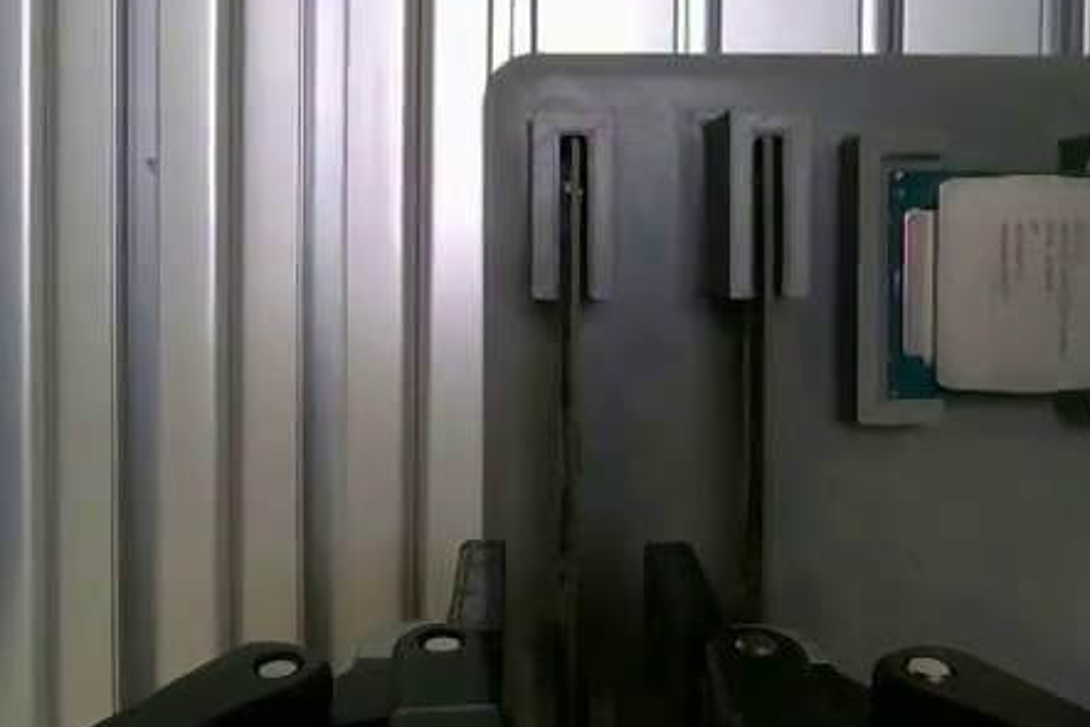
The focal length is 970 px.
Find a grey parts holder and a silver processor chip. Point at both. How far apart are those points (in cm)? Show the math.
Grey parts holder: at (1083, 553), depth ≈ 20.2 cm
Silver processor chip: at (1029, 294), depth ≈ 18.8 cm
Offset in the image plane ≈ 5.8 cm
Depth offset = 20.2 − 18.8 = 1.4 cm
Straight-line distance = √(offset in the image plane² + depth offset²) = √(5.8² + 1.4²) = 6.0 cm
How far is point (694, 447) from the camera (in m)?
0.201
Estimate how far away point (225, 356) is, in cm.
20.9
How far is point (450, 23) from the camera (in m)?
0.207
